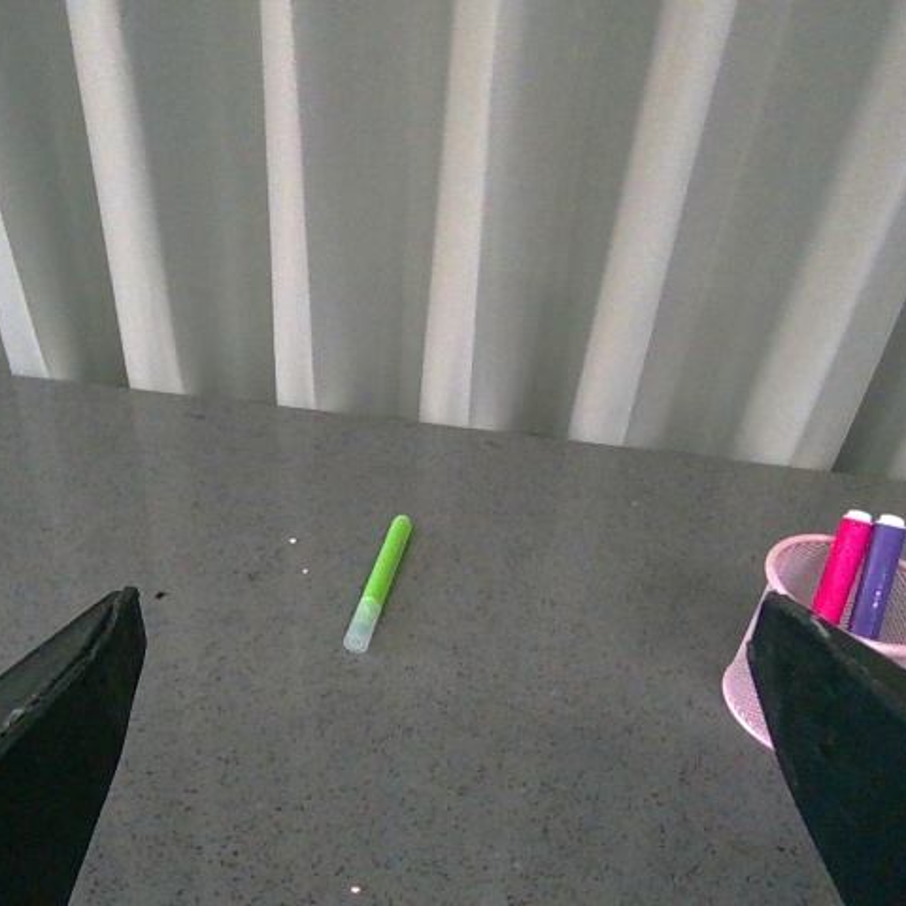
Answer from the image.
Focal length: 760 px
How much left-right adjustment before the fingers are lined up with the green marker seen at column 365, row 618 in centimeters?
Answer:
1.3 left
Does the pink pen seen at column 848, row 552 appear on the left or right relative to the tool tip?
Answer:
right
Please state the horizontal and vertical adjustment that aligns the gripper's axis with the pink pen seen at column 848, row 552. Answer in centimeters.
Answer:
23.2 right, 15.7 down
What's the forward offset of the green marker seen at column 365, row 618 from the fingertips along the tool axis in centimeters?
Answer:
29.2
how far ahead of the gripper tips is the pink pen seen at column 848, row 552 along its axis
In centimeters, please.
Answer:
22.6
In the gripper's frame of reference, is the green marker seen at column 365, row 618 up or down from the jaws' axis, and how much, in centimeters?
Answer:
25.8 down
